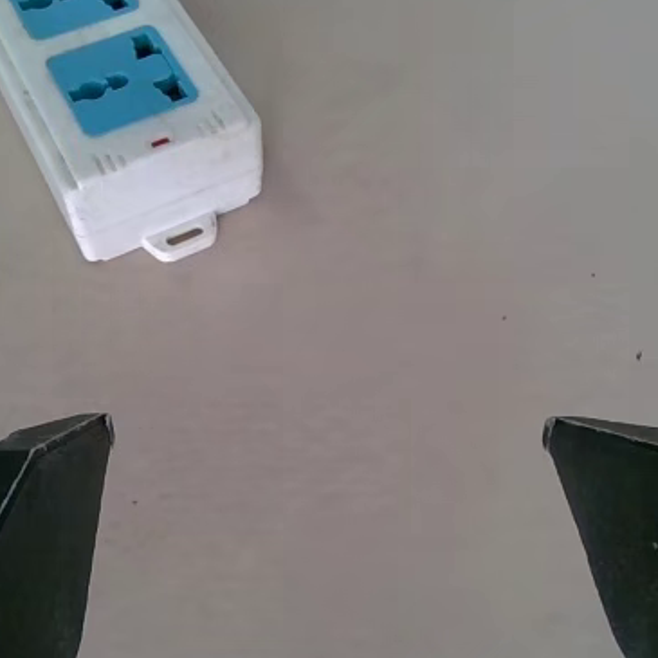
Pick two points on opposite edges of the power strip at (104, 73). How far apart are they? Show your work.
Real span ≈ 5.9 cm
Edges: (16, 118), (195, 28)
Span in pixels = sqrt((195 - 16)^2 + (118 - 28)^2) = 200 px
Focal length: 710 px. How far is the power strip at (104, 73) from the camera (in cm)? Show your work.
Depth = focal length * real span / span in pixels = 710 * 5.9 / 200 = 20.9 cm
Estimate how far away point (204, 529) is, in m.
0.184
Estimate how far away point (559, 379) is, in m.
0.205
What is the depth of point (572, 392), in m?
0.203
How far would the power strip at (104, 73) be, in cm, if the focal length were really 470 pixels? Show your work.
Depth = focal length * real span / span in pixels = 470 * 5.9 / 200 = 13.9 cm
